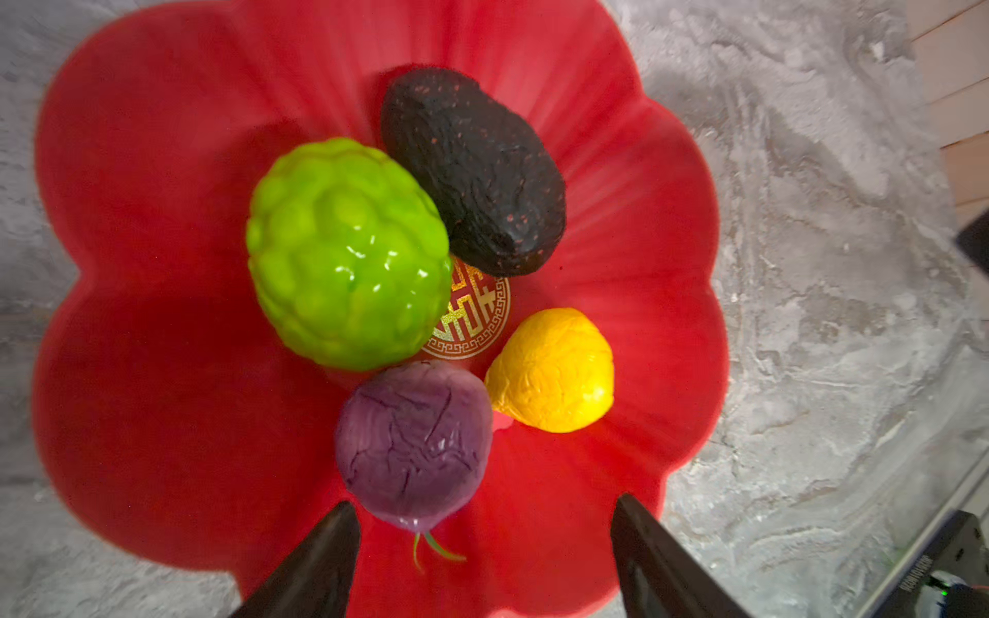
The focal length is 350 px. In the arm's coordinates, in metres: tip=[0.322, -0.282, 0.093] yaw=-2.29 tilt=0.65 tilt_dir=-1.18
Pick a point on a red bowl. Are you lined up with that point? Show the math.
Red bowl: at (160, 214)
Spot straight below the gripper: (459, 487)
Offset right in the image ~ -0.092 m
Offset up in the image ~ 0.083 m
Image right, in the arm's axes = (cos(yaw), sin(yaw)) = (cos(-2.29), sin(-2.29)) = (-0.659, -0.752)
Image up, in the arm's axes = (-sin(yaw), cos(yaw)) = (0.752, -0.659)
Move = offset right * image right + offset up * image up = -0.092 * (-0.659, -0.752) + 0.083 * (0.752, -0.659) = (0.123, 0.014) m
New position = tip + move = (0.322, -0.282) + (0.123, 0.014) = (0.445, -0.268) m
Length of the move = sqrt(0.123**2 + 0.014**2) = 0.124 m
Lined up (within 0.02 m)? 0.124 >= 0.02, so no
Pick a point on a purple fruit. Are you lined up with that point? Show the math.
Purple fruit: at (415, 444)
Spot straight below the gripper: (459, 487)
Offset right in the image ~ -0.015 m
Offset up in the image ~ 0.015 m
Image right, in the arm's axes = (cos(yaw), sin(yaw)) = (cos(-2.29), sin(-2.29)) = (-0.659, -0.752)
Image up, in the arm's axes = (-sin(yaw), cos(yaw)) = (0.752, -0.659)
Move = offset right * image right + offset up * image up = -0.015 * (-0.659, -0.752) + 0.015 * (0.752, -0.659) = (0.021, 0.001) m
New position = tip + move = (0.322, -0.282) + (0.021, 0.001) = (0.343, -0.281) m
Length of the move = sqrt(0.021**2 + 0.001**2) = 0.021 m
Lined up (within 0.02 m)? 0.021 >= 0.02, so no
